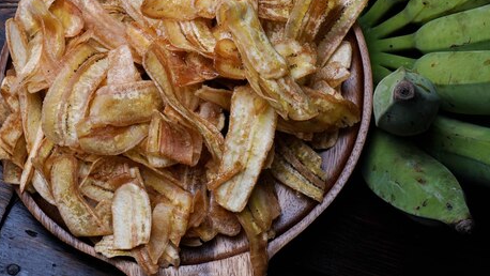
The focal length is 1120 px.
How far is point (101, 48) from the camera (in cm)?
76.2
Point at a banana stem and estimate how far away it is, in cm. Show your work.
Location: (394, 43)
Opposite edges: (368, 46), (414, 42)
Apparent size = √((414 − 368)² + (46 − 42)²) = 46 px
True size ≈ 3.3 cm
Distance = focal length × true size / apparent size = 1120 × 3.3 / 46 = 80.3 cm
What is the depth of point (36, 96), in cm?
76.8
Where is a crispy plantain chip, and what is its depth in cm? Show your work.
Location: (175, 96)
Opposite edges: (147, 50), (220, 156)
Apparent size = √((220 − 147)² + (156 − 50)²) = 129 px
True size ≈ 8.3 cm
Distance = focal length × true size / apparent size = 1120 × 8.3 / 129 = 72.1 cm
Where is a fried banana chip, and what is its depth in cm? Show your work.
Location: (245, 147)
Opposite edges: (232, 211), (255, 92)
Apparent size = √((255 − 232)² + (211 − 92)²) = 121 px
True size ≈ 7.8 cm
Distance = focal length × true size / apparent size = 1120 × 7.8 / 121 = 72.2 cm
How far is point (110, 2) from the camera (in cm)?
78.7
